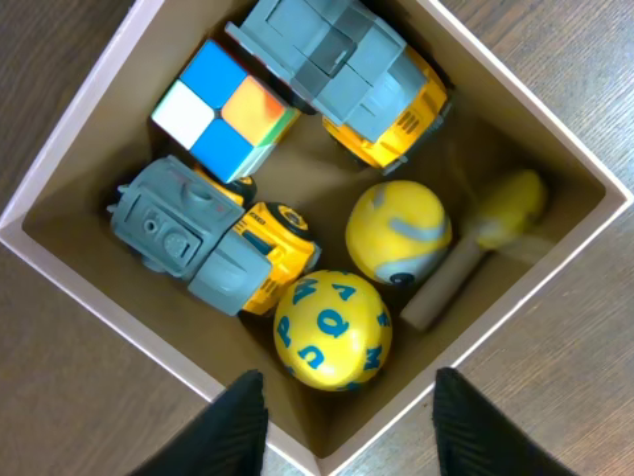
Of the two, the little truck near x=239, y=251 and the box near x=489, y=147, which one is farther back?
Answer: box
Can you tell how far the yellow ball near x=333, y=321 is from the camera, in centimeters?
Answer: 21.0
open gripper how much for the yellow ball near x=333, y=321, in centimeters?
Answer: 5.9
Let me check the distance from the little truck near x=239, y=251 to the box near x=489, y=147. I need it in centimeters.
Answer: 15.5
